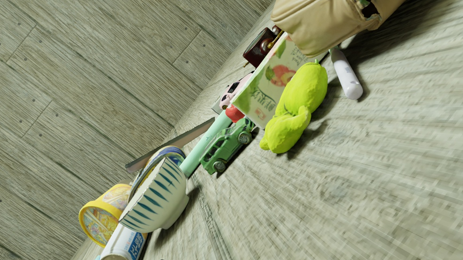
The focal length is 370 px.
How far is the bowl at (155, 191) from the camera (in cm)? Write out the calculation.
Opposite edges: (180, 168), (132, 230)
Actual span: about 11.6 cm
Span in pixels = sqrt((180 - 132)^2 + (230 - 168)^2) = 78 px
Distance = focal length * actual span / span in pixels = 370 * 11.6 / 78 = 55.0 cm
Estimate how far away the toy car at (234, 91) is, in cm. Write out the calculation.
Opposite edges: (252, 71), (223, 109)
Actual span: about 10.0 cm
Span in pixels = sqrt((252 - 223)^2 + (109 - 71)^2) = 48 px
Distance = focal length * actual span / span in pixels = 370 * 10.0 / 48 = 77.1 cm
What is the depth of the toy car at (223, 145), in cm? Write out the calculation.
Opposite edges: (250, 120), (204, 169)
Actual span: about 8.9 cm
Span in pixels = sqrt((250 - 204)^2 + (169 - 120)^2) = 67 px
Distance = focal length * actual span / span in pixels = 370 * 8.9 / 67 = 49.1 cm
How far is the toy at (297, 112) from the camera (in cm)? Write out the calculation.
Opposite edges: (317, 60), (264, 150)
Actual span: about 9.6 cm
Span in pixels = sqrt((317 - 264)^2 + (150 - 60)^2) = 104 px
Distance = focal length * actual span / span in pixels = 370 * 9.6 / 104 = 34.2 cm
